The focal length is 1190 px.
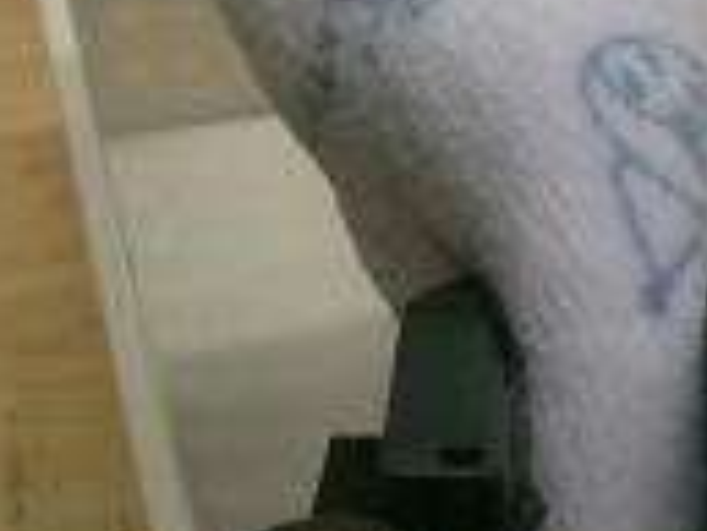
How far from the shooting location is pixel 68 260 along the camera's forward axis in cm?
30.8

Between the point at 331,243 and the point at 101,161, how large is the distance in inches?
4.22

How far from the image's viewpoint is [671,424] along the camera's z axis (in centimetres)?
8.9

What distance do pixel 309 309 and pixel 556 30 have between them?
0.21 metres

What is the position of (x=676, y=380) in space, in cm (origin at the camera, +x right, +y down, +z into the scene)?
(2.5, 0.9, 9.0)

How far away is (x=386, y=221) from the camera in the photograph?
0.11 m

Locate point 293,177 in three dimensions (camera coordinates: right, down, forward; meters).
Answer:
(-0.015, -0.024, 0.330)

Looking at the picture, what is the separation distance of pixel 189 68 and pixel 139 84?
0.045 ft

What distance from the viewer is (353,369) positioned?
28.6 cm

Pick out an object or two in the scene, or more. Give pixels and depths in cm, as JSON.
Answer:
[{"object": "basket", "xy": [112, 8], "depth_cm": 30.9}]

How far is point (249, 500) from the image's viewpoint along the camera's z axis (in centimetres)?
26.0

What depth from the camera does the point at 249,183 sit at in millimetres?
327

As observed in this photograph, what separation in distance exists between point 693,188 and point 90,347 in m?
0.22

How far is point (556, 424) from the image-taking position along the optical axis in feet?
0.30

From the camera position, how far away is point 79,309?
297 millimetres
